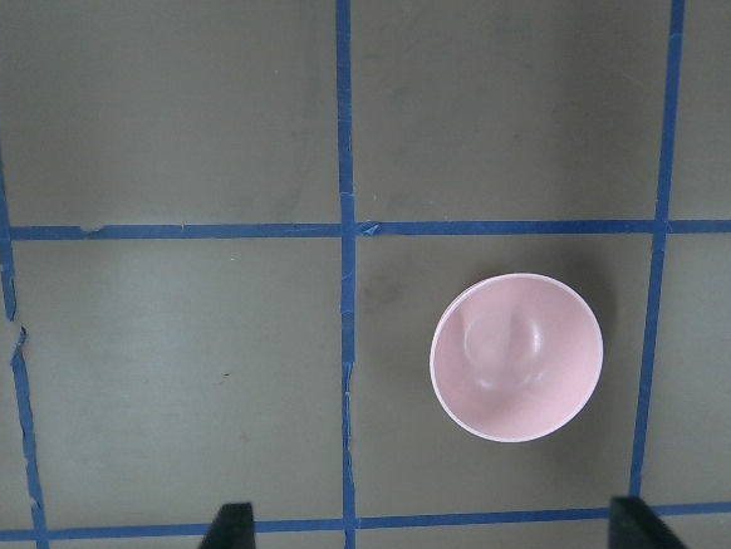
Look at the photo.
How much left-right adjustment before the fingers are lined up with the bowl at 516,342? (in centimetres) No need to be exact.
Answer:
Right 9 cm
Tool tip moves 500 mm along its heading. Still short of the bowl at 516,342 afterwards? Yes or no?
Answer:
No
